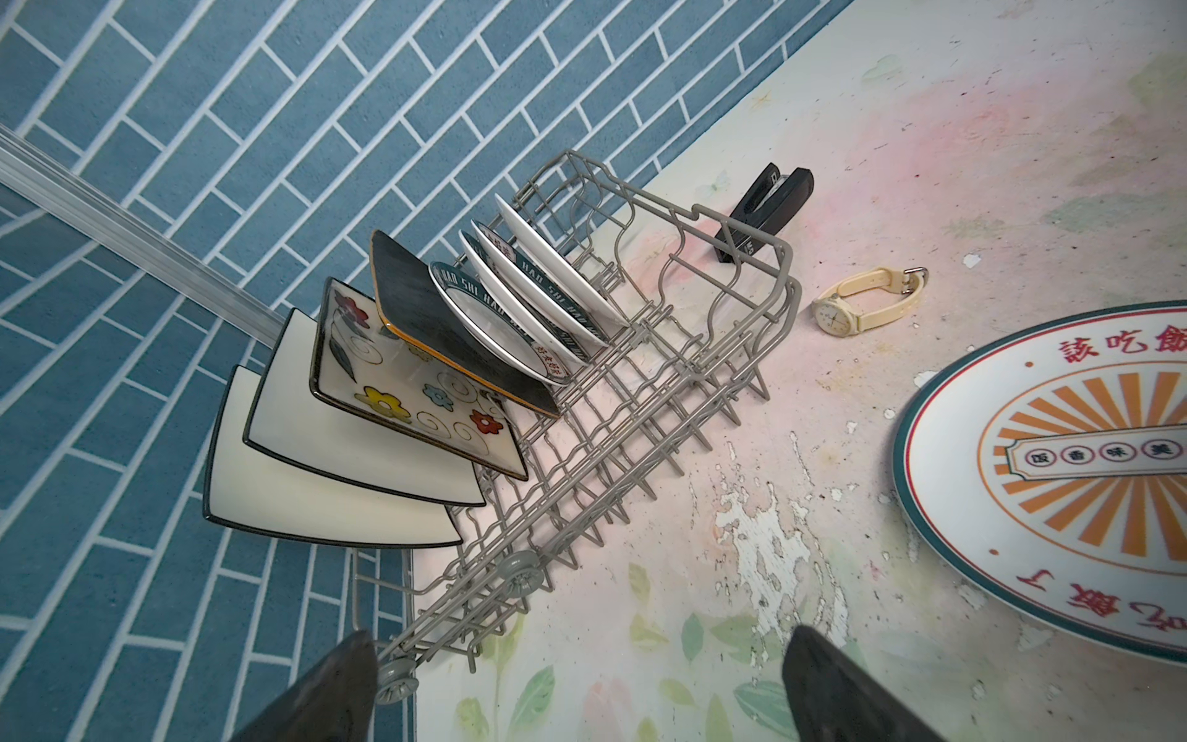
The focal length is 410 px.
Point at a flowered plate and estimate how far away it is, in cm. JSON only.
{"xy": [373, 375], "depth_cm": 35.4}
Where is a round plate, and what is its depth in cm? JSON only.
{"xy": [1040, 441], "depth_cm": 22.7}
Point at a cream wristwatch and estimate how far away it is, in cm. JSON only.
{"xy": [838, 318], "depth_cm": 31.5}
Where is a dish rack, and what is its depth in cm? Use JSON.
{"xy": [711, 315], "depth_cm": 39.5}
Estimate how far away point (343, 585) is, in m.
0.44
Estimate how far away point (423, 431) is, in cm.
34.6
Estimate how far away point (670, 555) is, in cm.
31.3
